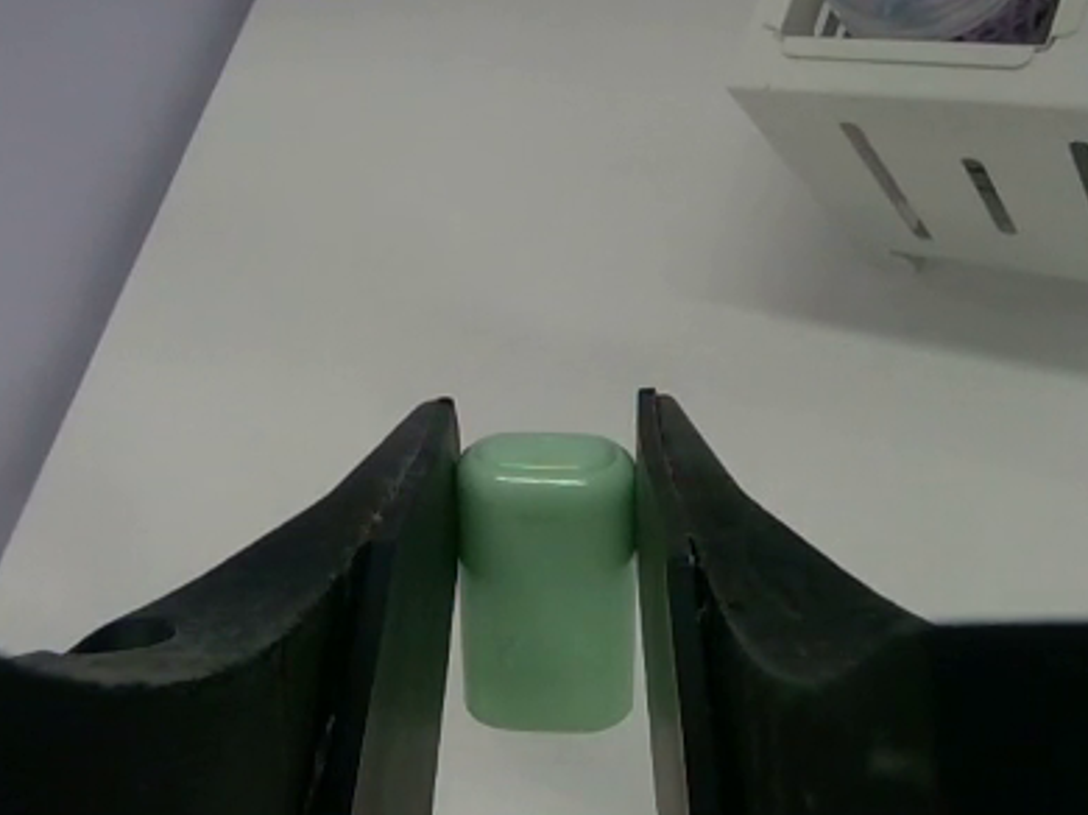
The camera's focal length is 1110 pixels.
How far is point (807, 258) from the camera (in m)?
0.426
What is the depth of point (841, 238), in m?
0.422
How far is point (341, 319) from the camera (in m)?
0.551
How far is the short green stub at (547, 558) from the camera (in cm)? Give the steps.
True size ≈ 3.9 cm
Edges: (545, 433), (550, 729)
Size in the image = √((550 - 545)² + (729 - 433)²) = 296 px
Depth = focal length · true size / size in the image = 1110 · 3.9 / 296 = 14.6 cm
